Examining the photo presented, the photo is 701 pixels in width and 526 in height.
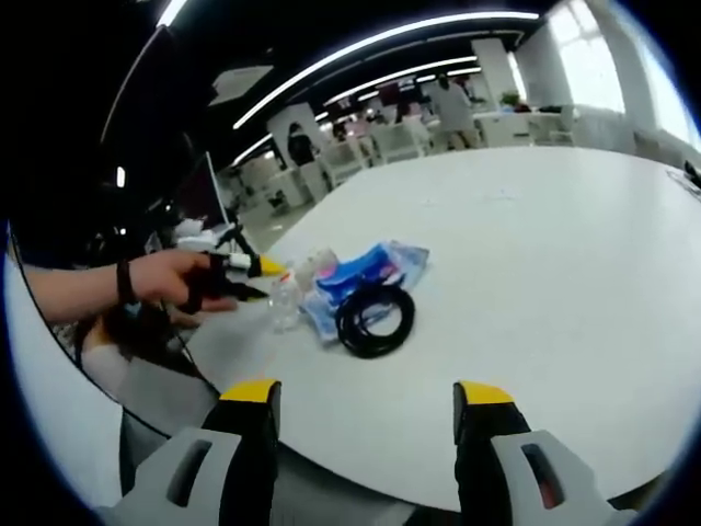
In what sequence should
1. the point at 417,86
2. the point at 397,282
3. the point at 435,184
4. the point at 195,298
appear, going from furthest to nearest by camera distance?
the point at 417,86 → the point at 435,184 → the point at 397,282 → the point at 195,298

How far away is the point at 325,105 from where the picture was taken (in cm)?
295.2

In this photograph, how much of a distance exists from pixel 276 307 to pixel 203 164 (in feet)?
1.626

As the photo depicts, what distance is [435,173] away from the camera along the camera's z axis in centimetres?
73.9

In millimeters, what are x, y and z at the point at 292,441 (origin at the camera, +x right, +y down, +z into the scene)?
(-80, 201, 214)

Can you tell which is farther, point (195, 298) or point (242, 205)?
point (242, 205)

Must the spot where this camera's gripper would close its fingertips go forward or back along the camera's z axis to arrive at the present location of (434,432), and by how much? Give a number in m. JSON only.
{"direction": "forward", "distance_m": 0.049}

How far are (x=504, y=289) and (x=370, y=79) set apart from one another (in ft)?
15.030

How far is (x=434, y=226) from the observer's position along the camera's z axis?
466 mm

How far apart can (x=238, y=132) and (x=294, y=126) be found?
1.731 meters

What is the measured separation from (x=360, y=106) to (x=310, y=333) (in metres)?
3.640

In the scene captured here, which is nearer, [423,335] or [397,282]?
[423,335]

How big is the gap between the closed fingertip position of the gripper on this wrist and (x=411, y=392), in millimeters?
128

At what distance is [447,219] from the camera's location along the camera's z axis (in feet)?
1.533

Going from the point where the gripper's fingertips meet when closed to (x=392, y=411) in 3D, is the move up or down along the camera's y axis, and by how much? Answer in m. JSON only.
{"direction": "down", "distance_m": 0.092}

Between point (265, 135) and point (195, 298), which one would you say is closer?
point (195, 298)

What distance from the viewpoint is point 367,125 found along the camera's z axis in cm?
285.3

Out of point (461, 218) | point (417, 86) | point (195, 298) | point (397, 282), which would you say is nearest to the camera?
point (195, 298)

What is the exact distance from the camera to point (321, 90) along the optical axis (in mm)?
3354

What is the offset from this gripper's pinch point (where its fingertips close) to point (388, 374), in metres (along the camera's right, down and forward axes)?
(0.021, 0.064, 0.123)

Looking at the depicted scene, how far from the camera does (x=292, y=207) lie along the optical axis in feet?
13.039

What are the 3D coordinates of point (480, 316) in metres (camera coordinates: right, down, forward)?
(0.150, 0.055, 0.260)

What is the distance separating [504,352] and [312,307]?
283 mm

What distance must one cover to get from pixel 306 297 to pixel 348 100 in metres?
3.587

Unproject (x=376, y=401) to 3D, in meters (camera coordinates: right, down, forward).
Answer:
(0.018, 0.143, 0.228)

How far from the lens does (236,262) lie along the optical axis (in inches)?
12.08

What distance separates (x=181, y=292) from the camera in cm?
23.4
